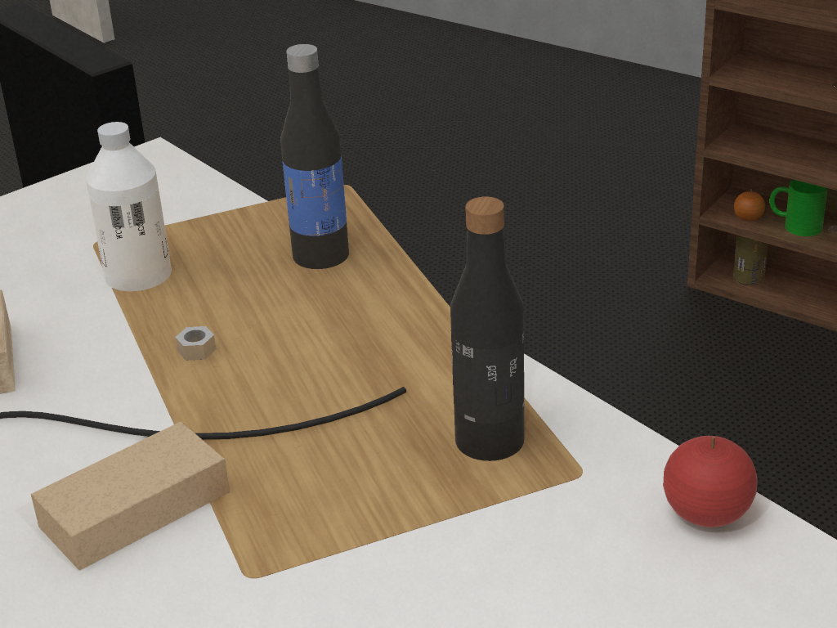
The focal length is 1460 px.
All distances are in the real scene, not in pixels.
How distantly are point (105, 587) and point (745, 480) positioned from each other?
0.503 m

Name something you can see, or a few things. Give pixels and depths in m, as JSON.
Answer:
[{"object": "nut", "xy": [195, 343], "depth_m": 1.380}, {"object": "box", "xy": [130, 494], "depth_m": 1.166}]

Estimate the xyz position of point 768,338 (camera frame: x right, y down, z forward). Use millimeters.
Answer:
(713, 51, 2965)

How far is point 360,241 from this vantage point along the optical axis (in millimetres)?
1560

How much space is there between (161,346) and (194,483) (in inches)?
9.95

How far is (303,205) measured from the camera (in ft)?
4.843

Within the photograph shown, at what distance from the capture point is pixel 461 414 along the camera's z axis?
4.026 feet

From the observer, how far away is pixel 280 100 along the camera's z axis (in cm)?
403.3

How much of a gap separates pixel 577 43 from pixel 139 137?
1.936 metres

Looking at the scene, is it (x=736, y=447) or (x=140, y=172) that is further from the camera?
(x=140, y=172)

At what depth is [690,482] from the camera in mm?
1125

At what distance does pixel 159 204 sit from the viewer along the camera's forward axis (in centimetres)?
147.6

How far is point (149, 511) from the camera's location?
117.0 centimetres

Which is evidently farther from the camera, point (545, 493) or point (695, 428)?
point (695, 428)

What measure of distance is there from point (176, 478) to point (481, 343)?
0.887 feet

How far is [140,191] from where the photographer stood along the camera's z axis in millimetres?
1442

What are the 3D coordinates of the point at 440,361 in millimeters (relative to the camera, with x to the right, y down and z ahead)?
(21, 45, 1366)

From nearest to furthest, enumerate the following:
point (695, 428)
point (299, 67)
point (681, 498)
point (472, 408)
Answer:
point (681, 498) < point (472, 408) < point (299, 67) < point (695, 428)
